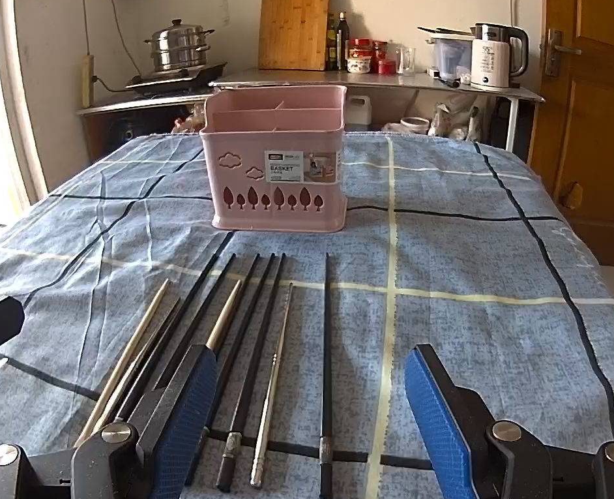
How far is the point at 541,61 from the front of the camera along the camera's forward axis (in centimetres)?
117.6

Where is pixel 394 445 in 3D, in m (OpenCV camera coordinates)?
(0.050, 0.112, 0.206)

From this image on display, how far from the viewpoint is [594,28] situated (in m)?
1.035

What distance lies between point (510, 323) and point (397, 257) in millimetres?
123

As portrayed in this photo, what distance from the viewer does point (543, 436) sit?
19.1 cm

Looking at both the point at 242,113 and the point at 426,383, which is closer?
the point at 426,383

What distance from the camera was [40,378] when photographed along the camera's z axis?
0.246m

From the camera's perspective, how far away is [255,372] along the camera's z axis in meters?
0.261

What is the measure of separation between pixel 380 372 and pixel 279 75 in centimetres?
147.7

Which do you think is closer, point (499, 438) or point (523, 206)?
point (499, 438)

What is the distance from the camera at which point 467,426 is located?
0.254ft

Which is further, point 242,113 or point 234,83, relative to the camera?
point 234,83

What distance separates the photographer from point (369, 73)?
153.4 centimetres

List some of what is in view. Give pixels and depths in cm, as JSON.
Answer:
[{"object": "wooden door", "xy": [611, 30], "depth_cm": 101.7}, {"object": "pink divided basket", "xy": [275, 161], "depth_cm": 39.5}]

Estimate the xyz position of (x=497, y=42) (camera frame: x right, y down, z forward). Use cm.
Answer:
(63.4, -69.0, 110.0)

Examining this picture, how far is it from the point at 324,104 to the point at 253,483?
0.391 metres

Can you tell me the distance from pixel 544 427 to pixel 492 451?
17.7 cm

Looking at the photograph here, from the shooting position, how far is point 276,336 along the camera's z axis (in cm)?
29.2
